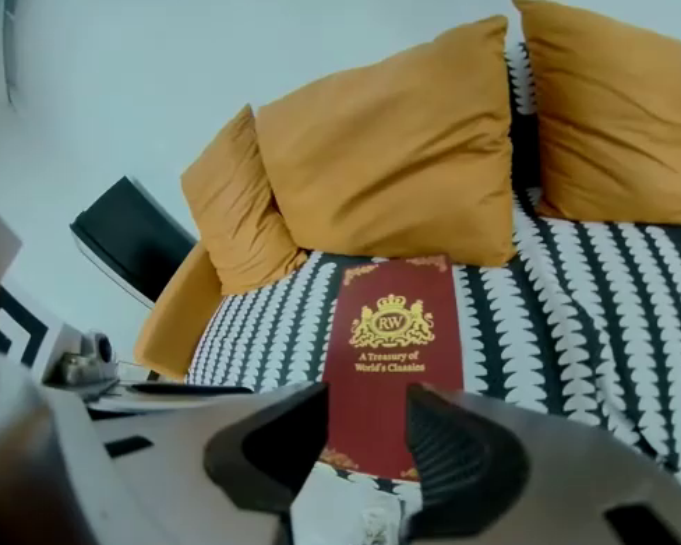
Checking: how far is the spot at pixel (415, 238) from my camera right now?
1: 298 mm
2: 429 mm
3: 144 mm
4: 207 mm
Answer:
1
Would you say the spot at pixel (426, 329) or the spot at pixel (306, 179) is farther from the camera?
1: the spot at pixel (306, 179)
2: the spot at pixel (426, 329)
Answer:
1
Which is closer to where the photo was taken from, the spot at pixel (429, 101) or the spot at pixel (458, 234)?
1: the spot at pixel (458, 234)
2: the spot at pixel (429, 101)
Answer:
2
